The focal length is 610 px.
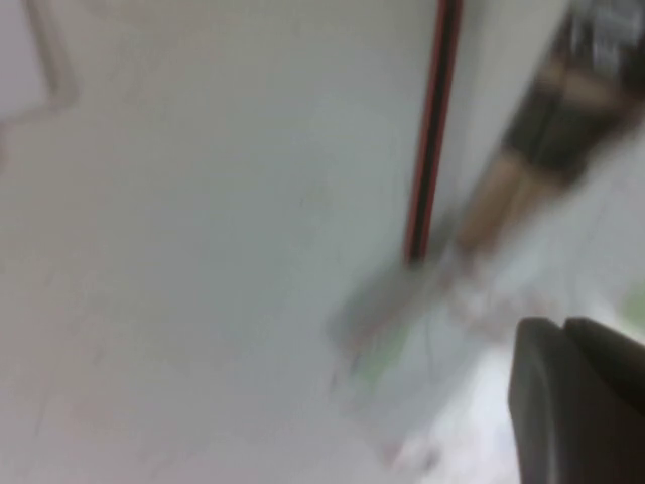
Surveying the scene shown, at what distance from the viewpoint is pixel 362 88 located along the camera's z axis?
8.69 inches

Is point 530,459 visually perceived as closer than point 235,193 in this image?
Yes

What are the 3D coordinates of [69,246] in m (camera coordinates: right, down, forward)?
(-0.105, -0.001, 0.262)

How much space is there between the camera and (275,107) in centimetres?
22.9

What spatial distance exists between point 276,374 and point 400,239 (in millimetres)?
77

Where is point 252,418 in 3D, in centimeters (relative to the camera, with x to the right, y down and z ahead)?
(-2.6, 7.2, 26.0)

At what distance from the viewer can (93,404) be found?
27.6 cm

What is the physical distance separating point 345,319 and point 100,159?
0.118 m

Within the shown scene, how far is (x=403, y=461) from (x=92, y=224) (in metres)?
0.161

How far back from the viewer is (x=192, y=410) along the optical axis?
0.266 m

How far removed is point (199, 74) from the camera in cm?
23.2

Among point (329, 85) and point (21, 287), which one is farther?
point (21, 287)

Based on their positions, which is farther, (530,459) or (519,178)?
(519,178)

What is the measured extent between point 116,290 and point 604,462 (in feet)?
0.740

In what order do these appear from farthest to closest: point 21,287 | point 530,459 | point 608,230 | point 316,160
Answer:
point 21,287
point 316,160
point 608,230
point 530,459

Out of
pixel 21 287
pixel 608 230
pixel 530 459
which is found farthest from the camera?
pixel 21 287

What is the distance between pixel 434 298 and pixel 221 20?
0.128 meters

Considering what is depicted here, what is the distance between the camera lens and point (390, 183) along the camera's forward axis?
0.225 metres

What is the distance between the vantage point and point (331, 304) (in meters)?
0.241

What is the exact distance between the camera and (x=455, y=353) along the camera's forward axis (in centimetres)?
21.9

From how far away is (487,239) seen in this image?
20.9 centimetres

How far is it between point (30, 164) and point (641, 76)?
22.9 centimetres

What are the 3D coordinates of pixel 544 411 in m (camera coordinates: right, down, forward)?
(0.036, 0.026, 0.096)
